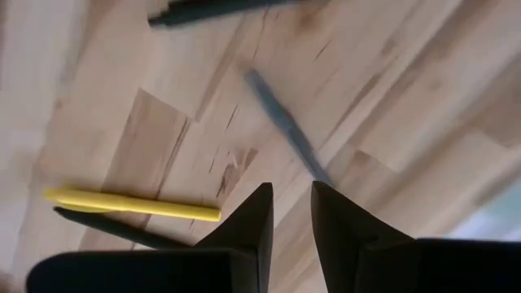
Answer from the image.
- Are the gripper fingertips closer than 40 mm to the grey pencil?
= No.
